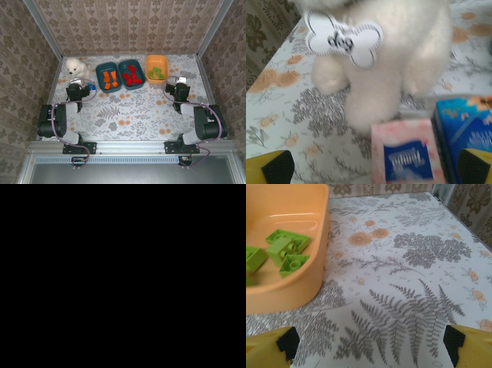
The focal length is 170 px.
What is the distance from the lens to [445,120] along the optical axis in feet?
0.452

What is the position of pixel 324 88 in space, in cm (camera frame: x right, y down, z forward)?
(-5.0, -0.4, 19.4)

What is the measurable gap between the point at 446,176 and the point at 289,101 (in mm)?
190

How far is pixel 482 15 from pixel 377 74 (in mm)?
230

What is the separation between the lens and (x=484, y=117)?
13.2 cm

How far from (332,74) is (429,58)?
0.326 feet

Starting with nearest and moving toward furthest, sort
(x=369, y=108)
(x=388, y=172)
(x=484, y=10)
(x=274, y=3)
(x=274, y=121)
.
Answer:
(x=388, y=172), (x=369, y=108), (x=274, y=121), (x=484, y=10), (x=274, y=3)

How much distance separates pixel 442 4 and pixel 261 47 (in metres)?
0.332

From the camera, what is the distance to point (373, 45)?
0.387 ft

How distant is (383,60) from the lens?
128 mm

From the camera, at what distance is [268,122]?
199 millimetres

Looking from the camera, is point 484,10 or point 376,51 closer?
point 376,51

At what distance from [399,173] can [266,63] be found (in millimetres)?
344

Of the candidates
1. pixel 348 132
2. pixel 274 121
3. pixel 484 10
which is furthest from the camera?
pixel 484 10

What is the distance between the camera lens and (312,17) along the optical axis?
0.343 ft

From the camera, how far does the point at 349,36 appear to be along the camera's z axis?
4.49 inches

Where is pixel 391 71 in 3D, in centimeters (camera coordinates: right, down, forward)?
(1.8, -1.7, 14.0)

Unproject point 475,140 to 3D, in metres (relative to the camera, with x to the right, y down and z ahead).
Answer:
(0.079, 0.036, 0.123)

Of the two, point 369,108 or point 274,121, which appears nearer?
point 369,108

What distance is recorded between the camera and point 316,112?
0.645 feet

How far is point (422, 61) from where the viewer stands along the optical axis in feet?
0.536

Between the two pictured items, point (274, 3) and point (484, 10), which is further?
point (274, 3)
